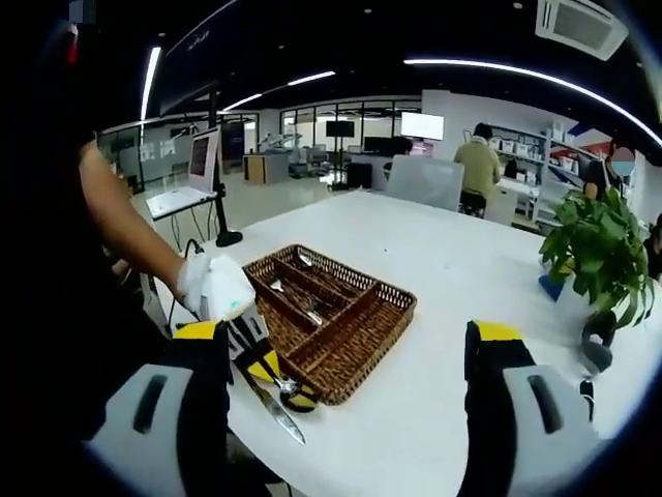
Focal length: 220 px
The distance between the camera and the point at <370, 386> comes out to 26 cm.
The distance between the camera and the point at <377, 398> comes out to 24 cm.
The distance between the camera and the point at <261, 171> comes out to 488 cm.
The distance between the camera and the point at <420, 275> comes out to 54 cm.
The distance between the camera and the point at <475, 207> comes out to 199 cm.
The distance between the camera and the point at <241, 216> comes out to 311 cm.
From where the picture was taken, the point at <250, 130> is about 554 cm away.
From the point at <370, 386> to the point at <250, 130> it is 674 cm.
